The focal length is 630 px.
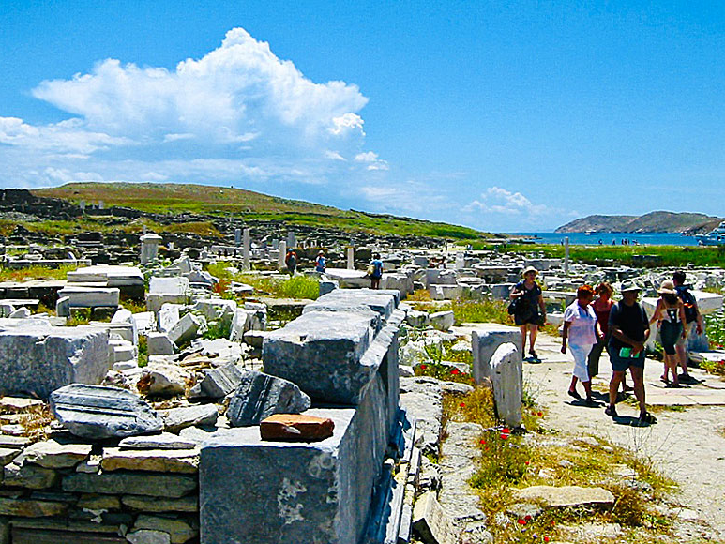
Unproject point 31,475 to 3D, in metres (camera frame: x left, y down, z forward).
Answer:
(1.72, 1.06, 3.28)

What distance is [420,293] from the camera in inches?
790

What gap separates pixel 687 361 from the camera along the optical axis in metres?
10.6

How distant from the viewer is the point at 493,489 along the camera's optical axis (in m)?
4.94

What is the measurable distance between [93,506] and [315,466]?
1311 mm

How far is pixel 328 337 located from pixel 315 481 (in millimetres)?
864

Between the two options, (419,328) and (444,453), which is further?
(419,328)

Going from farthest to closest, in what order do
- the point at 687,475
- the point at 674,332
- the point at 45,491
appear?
the point at 674,332 > the point at 687,475 > the point at 45,491

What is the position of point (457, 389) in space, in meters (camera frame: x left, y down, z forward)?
(-1.16, 1.44, 7.70)

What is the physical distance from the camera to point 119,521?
3200 millimetres

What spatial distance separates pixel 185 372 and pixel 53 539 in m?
2.11

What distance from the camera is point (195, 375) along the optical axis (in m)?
5.25

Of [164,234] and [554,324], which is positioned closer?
[554,324]

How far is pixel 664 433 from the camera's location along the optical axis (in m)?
6.69

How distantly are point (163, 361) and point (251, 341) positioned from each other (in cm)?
126

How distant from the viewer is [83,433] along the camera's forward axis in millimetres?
3373

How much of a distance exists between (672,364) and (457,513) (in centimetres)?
596

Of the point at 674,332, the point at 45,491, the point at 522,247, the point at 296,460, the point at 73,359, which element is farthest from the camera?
the point at 522,247

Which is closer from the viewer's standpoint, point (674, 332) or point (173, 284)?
point (674, 332)

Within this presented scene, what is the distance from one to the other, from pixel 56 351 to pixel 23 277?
501 inches

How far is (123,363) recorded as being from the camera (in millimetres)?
5926

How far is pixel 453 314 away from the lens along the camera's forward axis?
14125 mm

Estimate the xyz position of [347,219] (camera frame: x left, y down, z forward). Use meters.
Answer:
(1.89, -6.55, 79.20)
